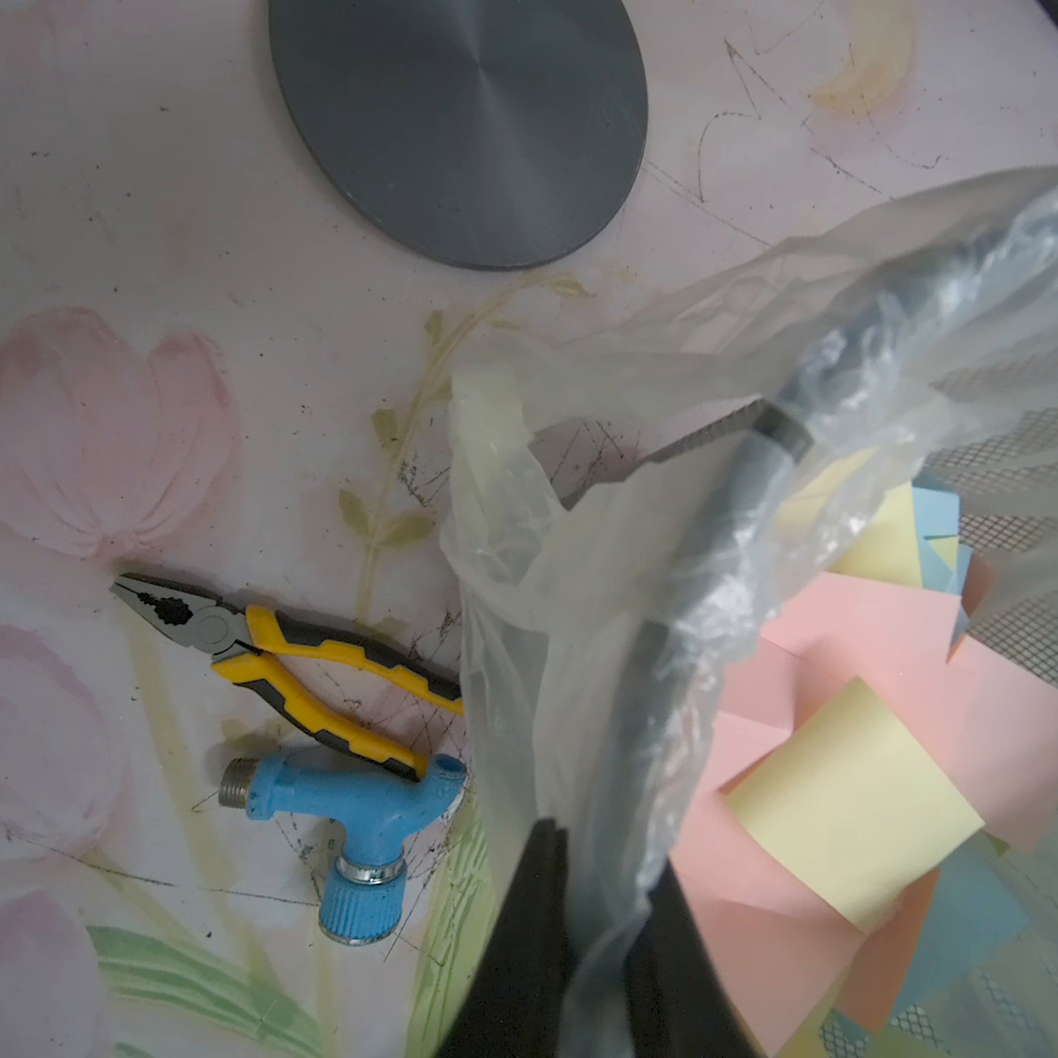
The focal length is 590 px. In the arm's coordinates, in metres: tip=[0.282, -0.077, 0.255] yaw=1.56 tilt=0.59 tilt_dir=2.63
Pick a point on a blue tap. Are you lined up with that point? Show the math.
Blue tap: at (353, 817)
Going straight down, the gripper lands at: (593, 852)
Error right in the image ≈ -0.051 m
Error up in the image ≈ -0.077 m, ignoring height (the point only appears above the landing spot because of the viewpoint)
Image right, in the arm's axes = (cos(yaw), sin(yaw)) = (cos(1.56), sin(1.56)) = (0.011, 1.000)
Image up, in the arm's axes = (-sin(yaw), cos(yaw)) = (-1.000, 0.011)
Move = error right × image right + error up × image up = -0.051 × (0.011, 1.000) + (-0.077) × (-1.000, 0.011) = (0.076, -0.052) m
Goal = tip + move = (0.282, -0.077) + (0.076, -0.052) = (0.358, -0.129) m
Length of the move = √(0.076² + (-0.052)²) = 0.092 m
Lined up (within 0.02 m)? 0.092 ≥ 0.02, so no
